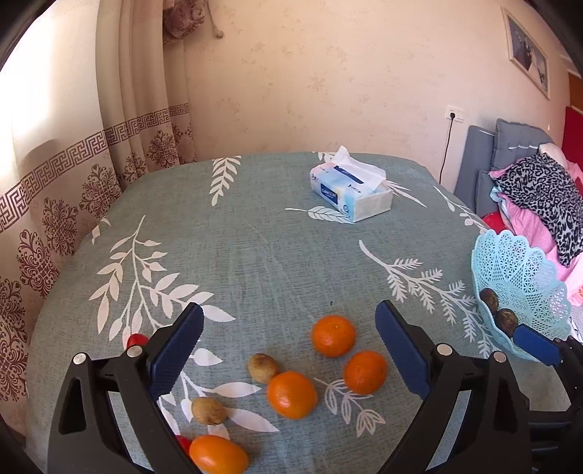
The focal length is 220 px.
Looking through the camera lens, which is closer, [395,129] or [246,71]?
[246,71]

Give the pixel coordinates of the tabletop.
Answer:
[262, 248]

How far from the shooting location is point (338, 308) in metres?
0.228

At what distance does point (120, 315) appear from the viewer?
203mm

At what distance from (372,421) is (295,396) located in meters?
0.077

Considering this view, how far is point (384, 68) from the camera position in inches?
32.41

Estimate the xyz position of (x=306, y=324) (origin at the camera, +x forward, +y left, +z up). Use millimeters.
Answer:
(215, -18, -84)

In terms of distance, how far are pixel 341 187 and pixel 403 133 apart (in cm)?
105.6

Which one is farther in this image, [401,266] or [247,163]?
[247,163]

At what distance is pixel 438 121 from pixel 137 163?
1.518 m

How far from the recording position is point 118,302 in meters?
0.214

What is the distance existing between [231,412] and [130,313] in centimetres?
16.4

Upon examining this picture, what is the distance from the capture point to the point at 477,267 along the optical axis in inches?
8.93

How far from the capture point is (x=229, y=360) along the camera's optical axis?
0.183m

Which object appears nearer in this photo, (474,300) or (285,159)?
(474,300)

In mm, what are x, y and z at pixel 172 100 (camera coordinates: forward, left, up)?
(767, 527, 632)

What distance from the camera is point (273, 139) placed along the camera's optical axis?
3.391 ft

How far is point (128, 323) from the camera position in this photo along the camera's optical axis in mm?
198
